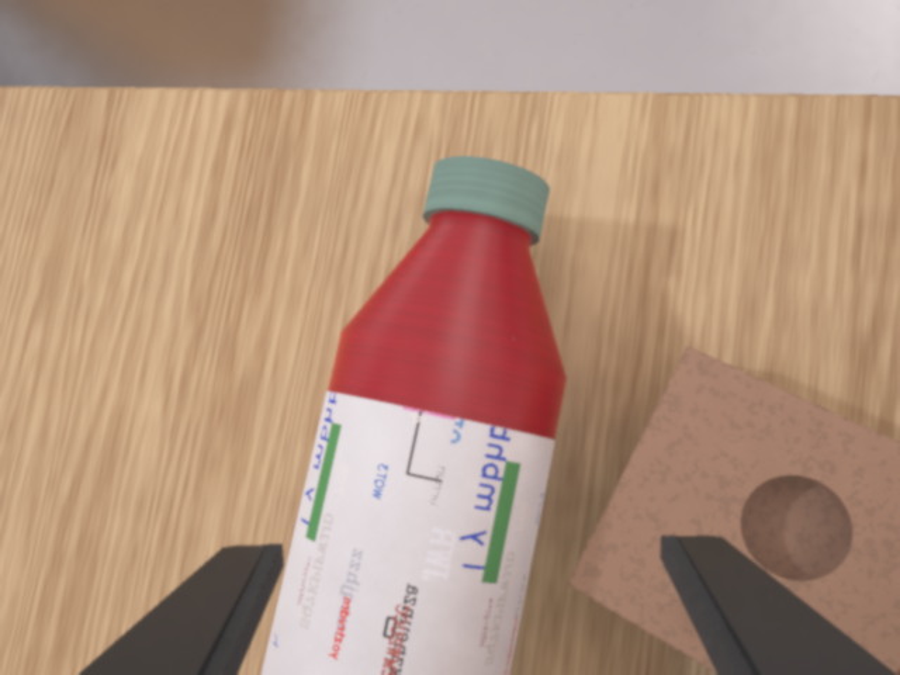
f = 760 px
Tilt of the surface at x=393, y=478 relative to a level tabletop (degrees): 3
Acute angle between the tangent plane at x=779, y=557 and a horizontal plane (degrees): 0
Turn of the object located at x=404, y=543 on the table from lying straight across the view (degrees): 77
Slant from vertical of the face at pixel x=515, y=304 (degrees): 36
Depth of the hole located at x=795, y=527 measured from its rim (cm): 1.0
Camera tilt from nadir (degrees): 19
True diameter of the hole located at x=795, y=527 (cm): 2.2
